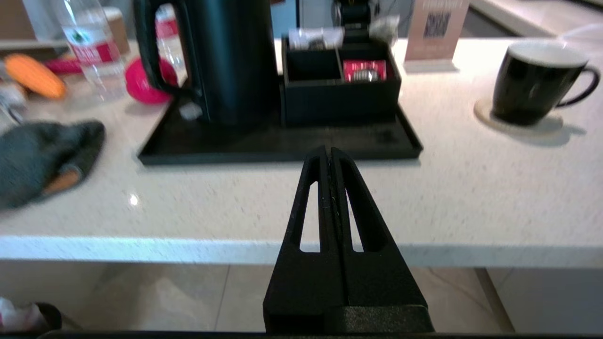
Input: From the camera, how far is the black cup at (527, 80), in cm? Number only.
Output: 39.6
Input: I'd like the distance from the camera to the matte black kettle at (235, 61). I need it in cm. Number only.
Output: 39.5
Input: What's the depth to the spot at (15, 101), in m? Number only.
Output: 0.472
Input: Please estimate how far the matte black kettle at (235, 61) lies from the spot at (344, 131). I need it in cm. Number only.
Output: 17.1
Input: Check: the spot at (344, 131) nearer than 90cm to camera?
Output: yes
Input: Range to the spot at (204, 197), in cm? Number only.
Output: 35.1
